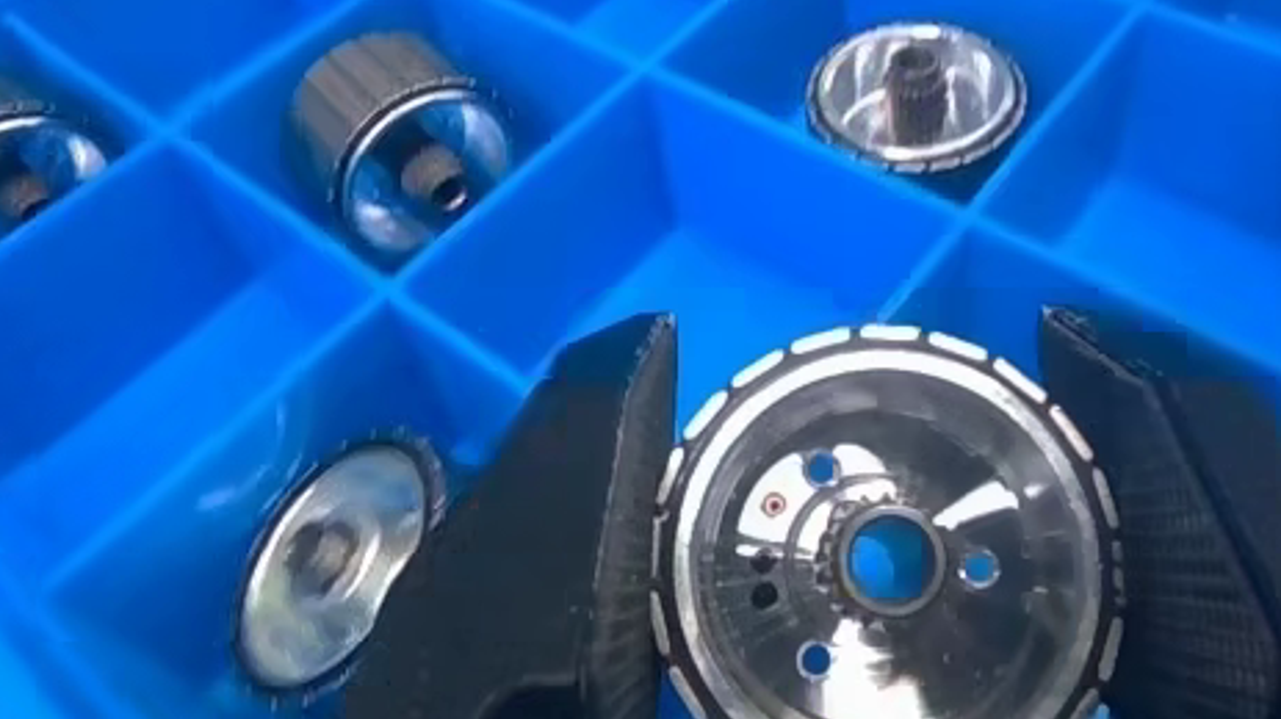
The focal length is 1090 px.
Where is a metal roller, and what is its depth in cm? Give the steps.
Location: (889, 590)
Edges: (657, 575), (1119, 575)
Span in pixels = 1119 - 657 = 462 px
Actual span ≈ 3.7 cm
Depth = focal length * actual span / span in pixels = 1090 * 3.7 / 462 = 8.7 cm
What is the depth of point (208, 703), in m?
0.13
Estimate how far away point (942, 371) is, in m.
0.09
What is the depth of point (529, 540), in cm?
7.3
